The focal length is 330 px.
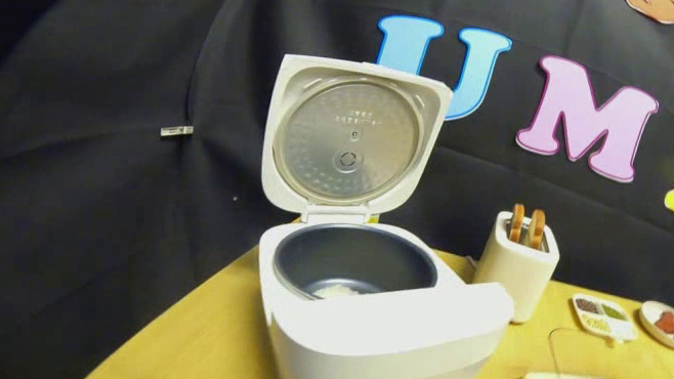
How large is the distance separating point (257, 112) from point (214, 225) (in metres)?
0.385

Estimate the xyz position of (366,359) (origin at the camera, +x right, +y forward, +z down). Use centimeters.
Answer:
(1.5, 20.2, 13.4)

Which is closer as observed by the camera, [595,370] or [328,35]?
[595,370]

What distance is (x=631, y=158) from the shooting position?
573 mm

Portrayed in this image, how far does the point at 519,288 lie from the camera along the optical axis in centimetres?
45.7

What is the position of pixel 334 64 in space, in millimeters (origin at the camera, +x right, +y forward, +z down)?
(-13, 382, -177)

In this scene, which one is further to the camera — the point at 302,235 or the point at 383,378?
the point at 302,235

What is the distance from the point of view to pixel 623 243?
0.602m

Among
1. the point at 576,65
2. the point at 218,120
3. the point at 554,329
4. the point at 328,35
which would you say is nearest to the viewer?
the point at 554,329

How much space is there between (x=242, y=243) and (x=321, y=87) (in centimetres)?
70.3

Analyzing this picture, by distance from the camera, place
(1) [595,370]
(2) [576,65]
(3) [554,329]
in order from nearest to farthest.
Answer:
(1) [595,370] → (3) [554,329] → (2) [576,65]

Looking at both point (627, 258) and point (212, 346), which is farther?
point (627, 258)

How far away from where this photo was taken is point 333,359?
7.96 inches

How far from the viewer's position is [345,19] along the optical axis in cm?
75.5

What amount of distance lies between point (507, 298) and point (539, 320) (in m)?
0.340

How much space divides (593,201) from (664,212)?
0.243m

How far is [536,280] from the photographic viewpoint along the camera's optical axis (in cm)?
44.4

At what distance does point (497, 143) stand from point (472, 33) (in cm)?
32.7

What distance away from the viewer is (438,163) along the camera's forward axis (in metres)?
0.750

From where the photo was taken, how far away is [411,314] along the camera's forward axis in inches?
8.87

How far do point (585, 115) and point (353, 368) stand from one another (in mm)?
790

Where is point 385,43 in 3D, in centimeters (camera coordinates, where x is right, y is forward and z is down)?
(9.1, 74.0, -41.8)

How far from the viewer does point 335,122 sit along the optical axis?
43.2 centimetres
